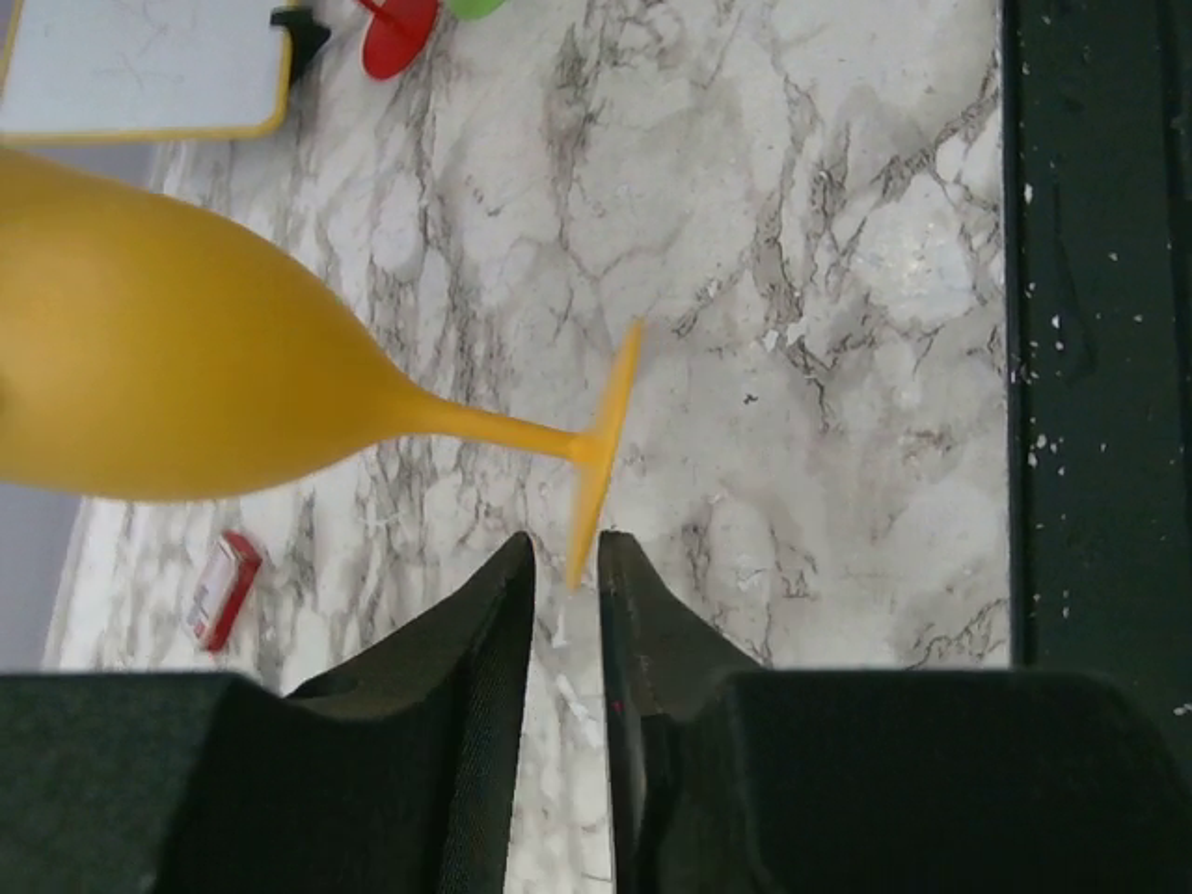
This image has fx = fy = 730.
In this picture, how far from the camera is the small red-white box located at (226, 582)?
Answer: It's roughly 456 millimeters from the lens.
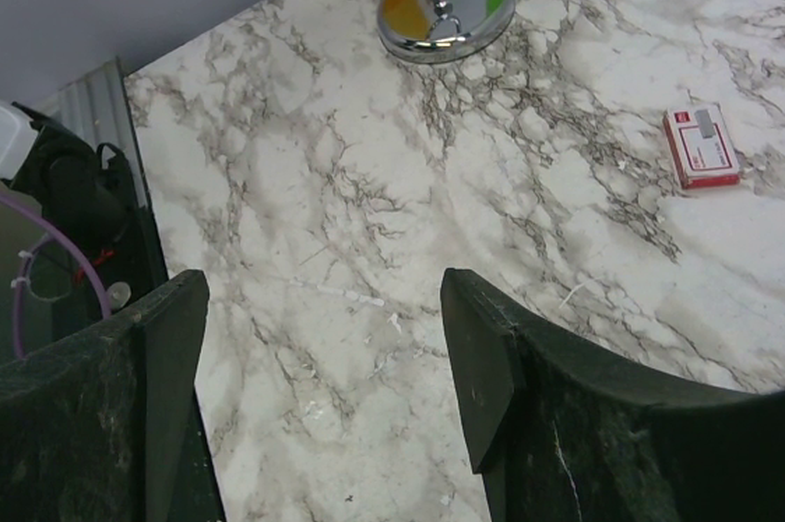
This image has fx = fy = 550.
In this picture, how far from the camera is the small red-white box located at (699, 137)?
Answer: It's roughly 417 millimeters from the lens.
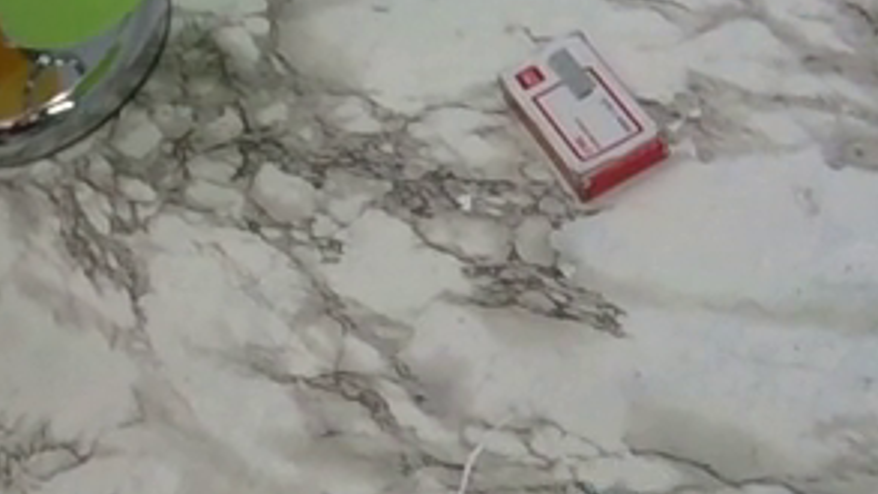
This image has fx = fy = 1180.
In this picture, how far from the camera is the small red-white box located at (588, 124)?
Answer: It's roughly 459 millimeters from the lens.
